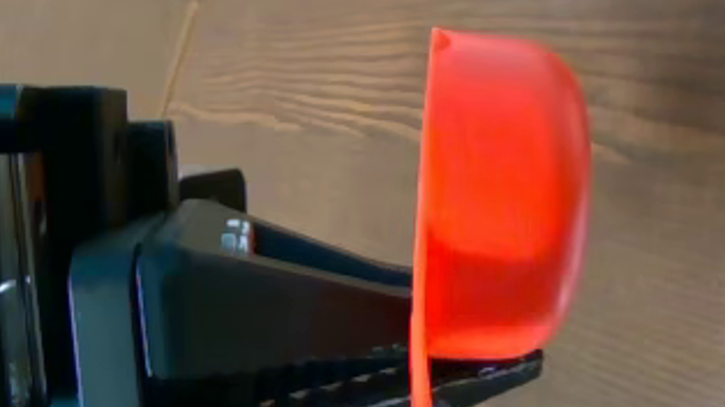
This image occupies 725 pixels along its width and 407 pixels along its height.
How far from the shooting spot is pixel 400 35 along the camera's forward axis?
0.50 m

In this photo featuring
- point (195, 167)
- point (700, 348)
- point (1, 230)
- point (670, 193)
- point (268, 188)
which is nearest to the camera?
point (1, 230)

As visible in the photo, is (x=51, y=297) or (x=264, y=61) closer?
(x=51, y=297)

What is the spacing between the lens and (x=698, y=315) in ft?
0.93

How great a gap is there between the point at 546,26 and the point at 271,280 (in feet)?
1.03

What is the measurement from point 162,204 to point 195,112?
2.016 ft

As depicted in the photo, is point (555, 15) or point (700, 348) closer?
point (700, 348)

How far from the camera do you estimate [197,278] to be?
0.11 m

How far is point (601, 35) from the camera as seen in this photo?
1.187 ft

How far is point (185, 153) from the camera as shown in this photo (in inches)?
28.95

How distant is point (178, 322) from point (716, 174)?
252 mm

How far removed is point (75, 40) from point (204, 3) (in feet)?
0.43

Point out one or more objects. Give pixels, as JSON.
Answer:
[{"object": "red scoop", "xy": [506, 200]}]

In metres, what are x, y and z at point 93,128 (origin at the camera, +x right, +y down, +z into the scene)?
(-0.045, -0.012, 0.130)

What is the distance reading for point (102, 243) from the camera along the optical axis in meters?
0.11

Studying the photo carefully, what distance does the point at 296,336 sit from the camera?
0.12 m

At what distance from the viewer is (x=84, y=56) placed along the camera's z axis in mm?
764

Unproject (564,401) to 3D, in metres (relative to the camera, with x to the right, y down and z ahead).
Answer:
(0.090, 0.088, 0.323)
